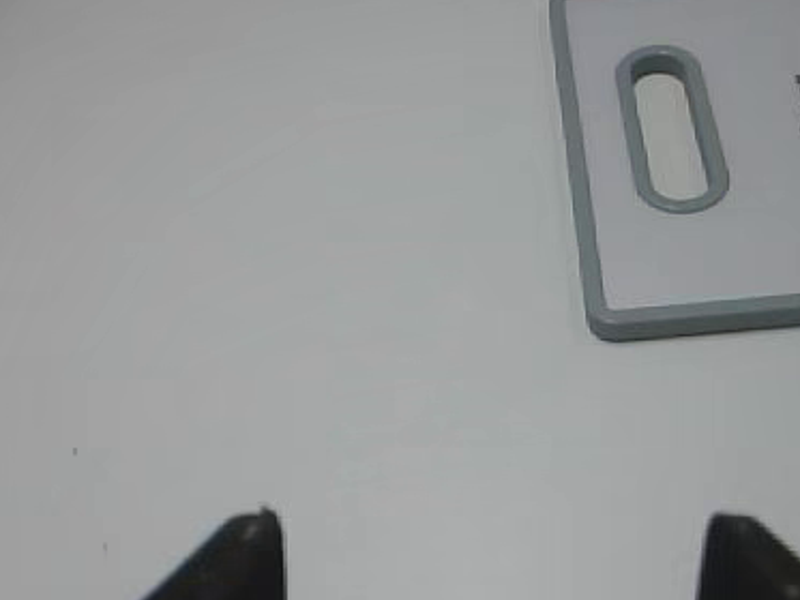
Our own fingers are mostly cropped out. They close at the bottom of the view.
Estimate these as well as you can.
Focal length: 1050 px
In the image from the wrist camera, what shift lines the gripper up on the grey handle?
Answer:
Right: 0.091 m, up: 0.009 m.
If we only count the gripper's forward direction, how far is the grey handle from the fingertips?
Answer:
Roughly 0.413 m.
